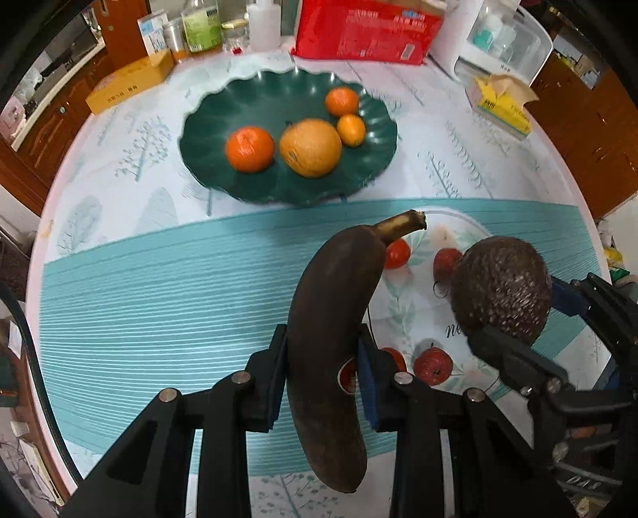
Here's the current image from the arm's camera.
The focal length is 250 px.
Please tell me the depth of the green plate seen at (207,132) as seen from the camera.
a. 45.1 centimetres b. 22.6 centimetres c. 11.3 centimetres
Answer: b.
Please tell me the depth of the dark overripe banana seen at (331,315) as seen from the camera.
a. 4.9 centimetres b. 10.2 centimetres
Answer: b.
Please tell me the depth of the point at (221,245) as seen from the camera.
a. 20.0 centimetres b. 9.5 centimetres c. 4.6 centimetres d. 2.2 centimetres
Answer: a.
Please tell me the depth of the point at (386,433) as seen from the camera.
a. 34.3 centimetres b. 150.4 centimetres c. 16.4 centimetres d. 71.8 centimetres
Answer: c.
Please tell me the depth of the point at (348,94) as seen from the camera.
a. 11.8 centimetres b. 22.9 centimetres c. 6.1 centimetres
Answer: b.
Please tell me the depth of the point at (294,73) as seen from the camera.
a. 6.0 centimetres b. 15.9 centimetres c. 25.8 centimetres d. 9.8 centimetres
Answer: c.
